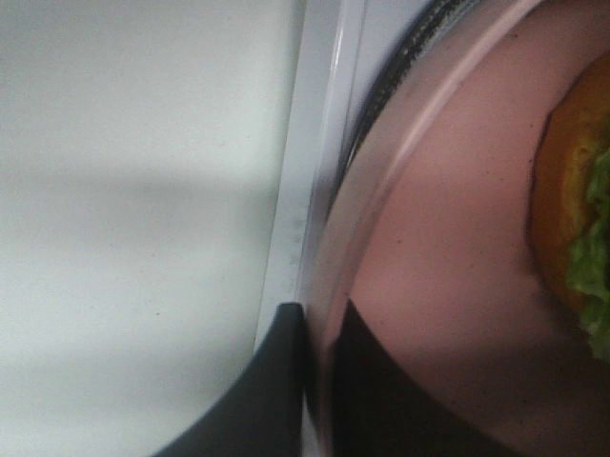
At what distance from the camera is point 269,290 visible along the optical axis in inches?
7.60

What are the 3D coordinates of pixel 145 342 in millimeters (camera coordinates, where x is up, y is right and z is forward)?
(-53, -65, 195)

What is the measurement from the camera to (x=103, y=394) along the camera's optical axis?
0.193 metres

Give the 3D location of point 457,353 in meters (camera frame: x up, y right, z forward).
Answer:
(-0.042, 0.045, 0.142)

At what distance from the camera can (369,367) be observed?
8.3 centimetres

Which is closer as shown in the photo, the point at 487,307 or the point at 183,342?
the point at 487,307

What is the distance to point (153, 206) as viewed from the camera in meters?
0.185

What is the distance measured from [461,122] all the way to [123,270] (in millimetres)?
135

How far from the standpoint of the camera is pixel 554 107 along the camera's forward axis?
13.3 cm

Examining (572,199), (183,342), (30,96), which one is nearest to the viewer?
(572,199)

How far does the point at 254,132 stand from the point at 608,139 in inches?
4.84

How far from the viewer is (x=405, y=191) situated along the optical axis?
4.81 inches

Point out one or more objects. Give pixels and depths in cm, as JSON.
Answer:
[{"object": "round pink plate", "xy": [439, 248], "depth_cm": 13.2}, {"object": "burger", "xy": [578, 190], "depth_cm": 13.0}]

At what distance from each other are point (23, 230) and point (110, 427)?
88 millimetres

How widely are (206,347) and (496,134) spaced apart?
5.72 inches

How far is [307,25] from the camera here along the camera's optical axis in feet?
0.565

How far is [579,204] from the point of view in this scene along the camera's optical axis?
0.131m

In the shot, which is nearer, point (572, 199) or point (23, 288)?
point (572, 199)
